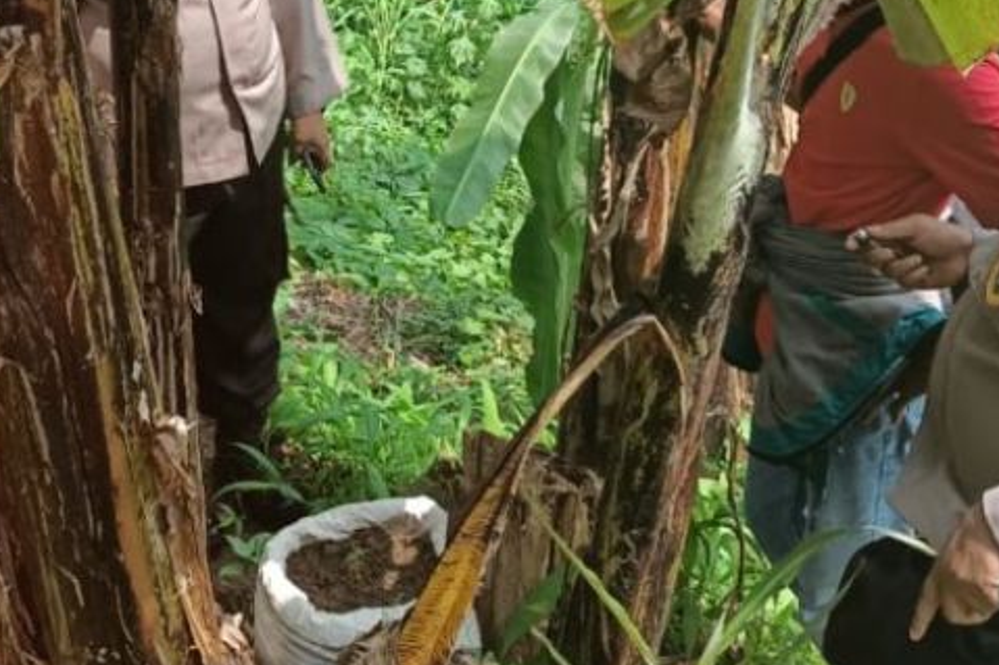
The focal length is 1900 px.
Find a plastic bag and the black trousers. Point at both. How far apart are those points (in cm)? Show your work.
Plastic bag: pixel (311, 628), depth ≈ 308.9 cm
Black trousers: pixel (236, 303), depth ≈ 398.6 cm
Difference in the image plane ≈ 45.5 cm
Depth difference = 398.6 − 308.9 = 89.7 cm
Distance = √(difference in the image plane² + depth difference²) = √(45.5² + 89.7²) = 100.6 cm
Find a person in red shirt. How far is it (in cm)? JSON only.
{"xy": [843, 305], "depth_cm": 315.0}
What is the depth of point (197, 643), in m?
2.402
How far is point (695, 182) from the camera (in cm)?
221.4
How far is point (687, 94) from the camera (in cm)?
224.4
